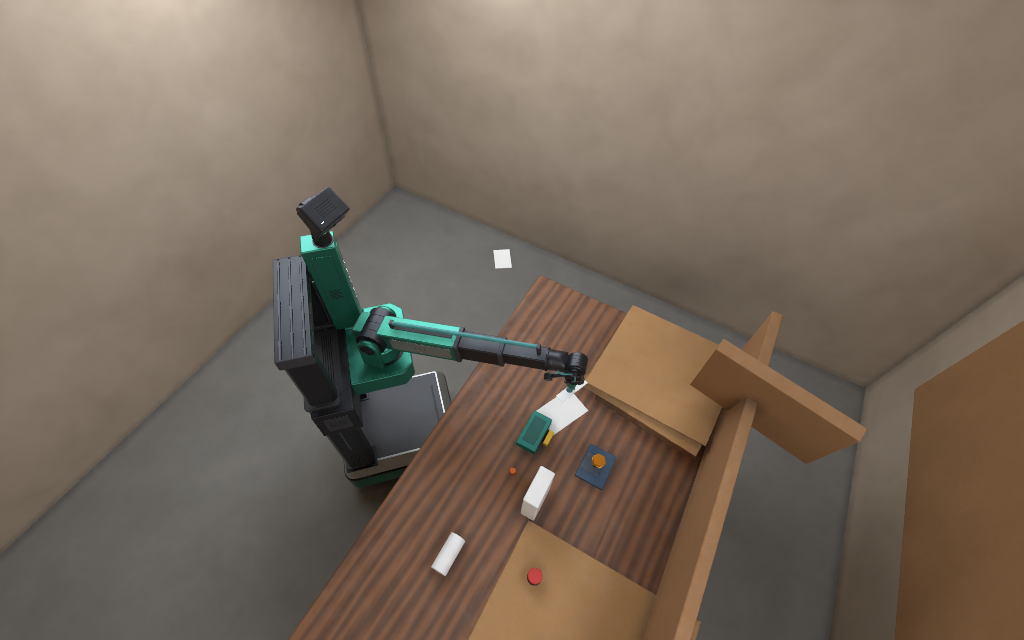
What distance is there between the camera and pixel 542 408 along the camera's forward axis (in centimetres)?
194.8

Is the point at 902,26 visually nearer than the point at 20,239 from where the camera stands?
Yes

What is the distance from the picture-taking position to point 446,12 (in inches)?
98.09

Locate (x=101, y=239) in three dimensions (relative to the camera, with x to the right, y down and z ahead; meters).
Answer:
(-1.727, -0.339, 2.054)

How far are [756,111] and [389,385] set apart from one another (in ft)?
6.334

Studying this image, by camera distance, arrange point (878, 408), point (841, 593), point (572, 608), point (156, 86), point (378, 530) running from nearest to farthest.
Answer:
point (572, 608) → point (378, 530) → point (156, 86) → point (841, 593) → point (878, 408)

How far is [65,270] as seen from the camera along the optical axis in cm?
198.3

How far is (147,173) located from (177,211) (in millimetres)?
228

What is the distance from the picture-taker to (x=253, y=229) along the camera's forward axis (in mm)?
2740

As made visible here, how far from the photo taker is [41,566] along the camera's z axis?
2.222m

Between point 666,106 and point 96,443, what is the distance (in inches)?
127.30

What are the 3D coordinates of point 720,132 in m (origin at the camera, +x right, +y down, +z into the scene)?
(0.959, -0.862, 2.245)

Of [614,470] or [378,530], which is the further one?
[614,470]

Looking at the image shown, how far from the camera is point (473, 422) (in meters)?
1.906

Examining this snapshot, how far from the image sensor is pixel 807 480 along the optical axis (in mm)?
2581

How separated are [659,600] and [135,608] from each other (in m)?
2.238

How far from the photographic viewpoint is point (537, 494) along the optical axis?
1583mm

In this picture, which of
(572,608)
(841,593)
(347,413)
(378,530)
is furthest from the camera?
(841,593)

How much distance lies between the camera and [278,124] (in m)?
2.592

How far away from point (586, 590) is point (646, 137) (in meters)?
2.034

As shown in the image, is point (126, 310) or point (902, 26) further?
point (126, 310)

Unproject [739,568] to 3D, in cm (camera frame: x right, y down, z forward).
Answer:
(108.4, 118.5, 232.7)

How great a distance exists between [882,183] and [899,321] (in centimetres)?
82.9
